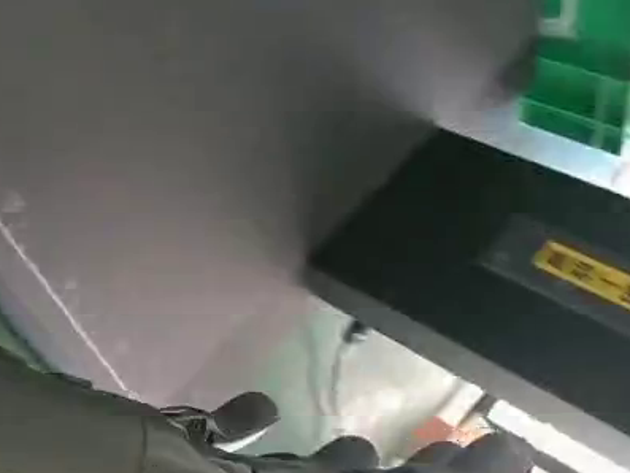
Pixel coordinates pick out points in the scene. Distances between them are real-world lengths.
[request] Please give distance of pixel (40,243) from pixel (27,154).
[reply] ~37 millimeters
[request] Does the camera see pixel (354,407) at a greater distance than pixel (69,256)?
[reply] yep
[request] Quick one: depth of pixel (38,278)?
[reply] I'd estimate 271 millimeters.
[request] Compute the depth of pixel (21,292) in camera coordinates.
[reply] Looks like 268 millimeters.
